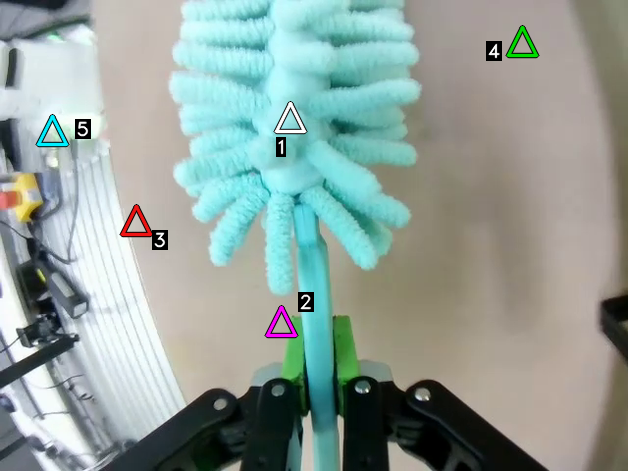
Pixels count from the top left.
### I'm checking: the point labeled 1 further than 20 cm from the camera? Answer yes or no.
no

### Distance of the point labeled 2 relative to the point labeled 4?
around 29.3 cm

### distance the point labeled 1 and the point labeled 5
around 54.6 cm

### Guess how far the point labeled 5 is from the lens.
around 42.7 cm

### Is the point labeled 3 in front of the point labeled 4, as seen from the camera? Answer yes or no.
no

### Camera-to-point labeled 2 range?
around 29.9 cm

